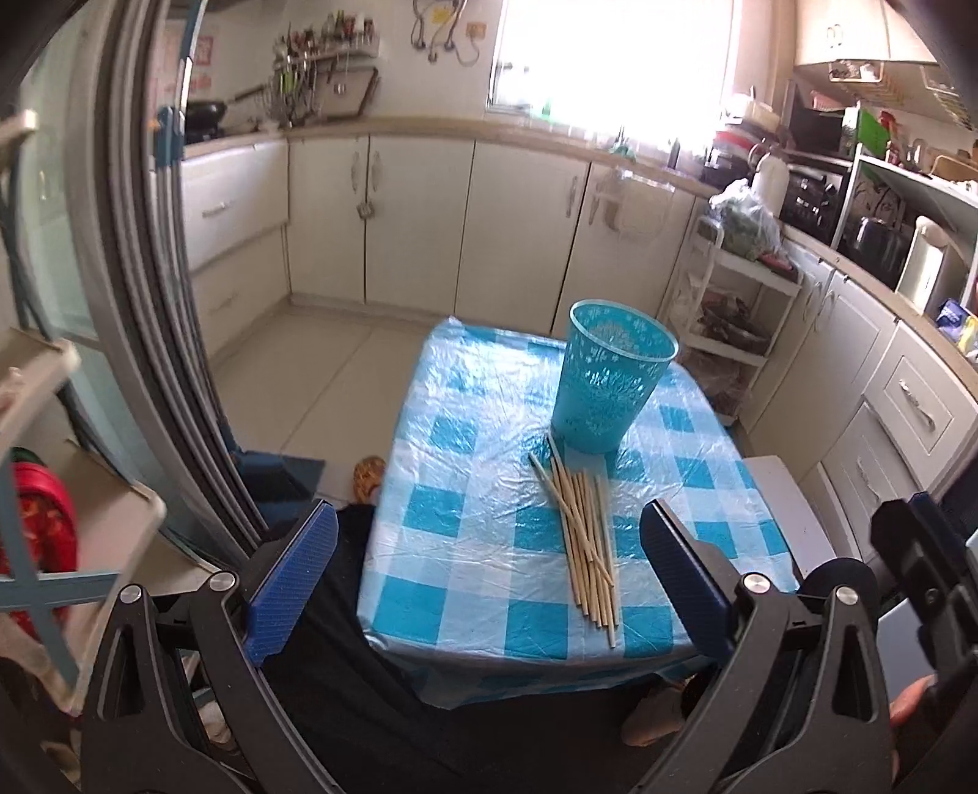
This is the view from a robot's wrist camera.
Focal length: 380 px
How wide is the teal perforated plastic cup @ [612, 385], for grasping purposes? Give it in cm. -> roughly 10.8 centimeters
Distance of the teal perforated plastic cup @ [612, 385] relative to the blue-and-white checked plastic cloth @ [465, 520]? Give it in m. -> roughly 0.210 meters
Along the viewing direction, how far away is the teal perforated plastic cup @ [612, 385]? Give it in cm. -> roughly 39.1 centimeters
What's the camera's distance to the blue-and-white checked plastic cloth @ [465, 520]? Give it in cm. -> roughly 36.4 centimeters
